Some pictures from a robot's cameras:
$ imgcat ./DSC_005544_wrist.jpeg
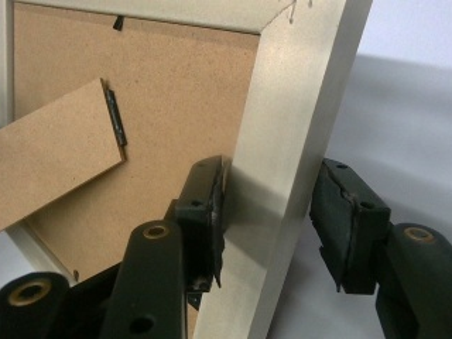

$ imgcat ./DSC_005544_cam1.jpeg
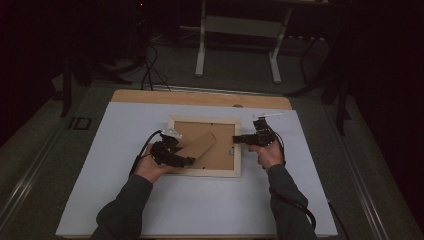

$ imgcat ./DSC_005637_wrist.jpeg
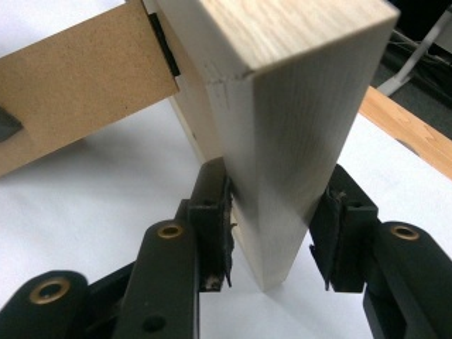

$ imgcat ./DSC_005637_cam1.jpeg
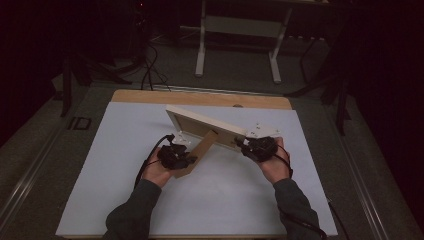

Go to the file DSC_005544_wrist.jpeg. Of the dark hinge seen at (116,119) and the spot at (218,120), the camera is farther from the dark hinge seen at (116,119).
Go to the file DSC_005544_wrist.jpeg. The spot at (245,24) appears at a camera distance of nine centimetres.
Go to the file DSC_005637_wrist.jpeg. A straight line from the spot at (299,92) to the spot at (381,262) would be four centimetres long.
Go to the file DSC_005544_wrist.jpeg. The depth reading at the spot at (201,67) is eleven centimetres.
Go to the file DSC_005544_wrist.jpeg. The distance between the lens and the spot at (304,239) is sixteen centimetres.
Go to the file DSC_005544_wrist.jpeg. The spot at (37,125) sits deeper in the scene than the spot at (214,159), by eight centimetres.
